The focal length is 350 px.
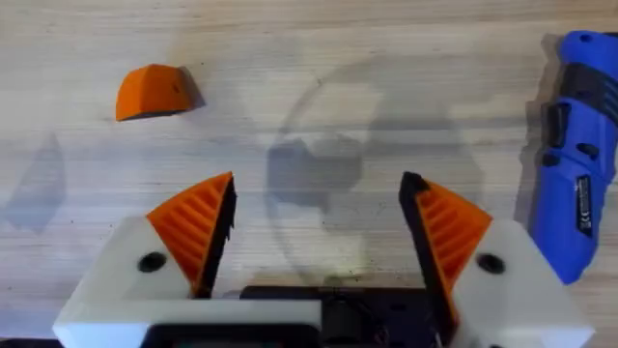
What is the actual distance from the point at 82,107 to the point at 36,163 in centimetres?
7.8

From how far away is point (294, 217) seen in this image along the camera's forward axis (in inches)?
13.34

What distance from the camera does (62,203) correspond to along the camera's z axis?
0.353 metres

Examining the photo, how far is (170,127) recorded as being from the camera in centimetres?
32.9

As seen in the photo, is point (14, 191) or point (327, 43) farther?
point (14, 191)

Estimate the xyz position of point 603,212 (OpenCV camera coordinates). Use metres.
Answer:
(0.261, 0.039, 0.317)

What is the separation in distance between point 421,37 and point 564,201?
0.575 feet

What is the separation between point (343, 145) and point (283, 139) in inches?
2.16

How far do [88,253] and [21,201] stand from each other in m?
0.083

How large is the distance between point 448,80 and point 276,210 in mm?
193

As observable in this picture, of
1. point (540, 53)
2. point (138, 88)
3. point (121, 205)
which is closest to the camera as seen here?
point (138, 88)

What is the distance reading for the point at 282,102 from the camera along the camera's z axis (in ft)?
1.040

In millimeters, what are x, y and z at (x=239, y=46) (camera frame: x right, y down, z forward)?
(-64, -107, 310)

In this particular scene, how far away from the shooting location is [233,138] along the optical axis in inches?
12.87

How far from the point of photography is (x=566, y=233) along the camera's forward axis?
28.1cm

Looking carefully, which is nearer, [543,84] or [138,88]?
[138,88]

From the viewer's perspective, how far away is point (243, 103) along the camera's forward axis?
320mm

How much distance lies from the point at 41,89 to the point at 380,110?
12.43 inches

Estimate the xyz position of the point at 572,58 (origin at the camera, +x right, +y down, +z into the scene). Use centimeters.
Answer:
(20.0, -8.5, 27.3)

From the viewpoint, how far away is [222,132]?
0.326 m

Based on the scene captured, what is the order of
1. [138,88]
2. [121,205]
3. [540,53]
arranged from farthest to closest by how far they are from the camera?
[121,205] → [540,53] → [138,88]

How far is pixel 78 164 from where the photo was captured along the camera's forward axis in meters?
0.343

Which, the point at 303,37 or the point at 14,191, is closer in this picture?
the point at 303,37
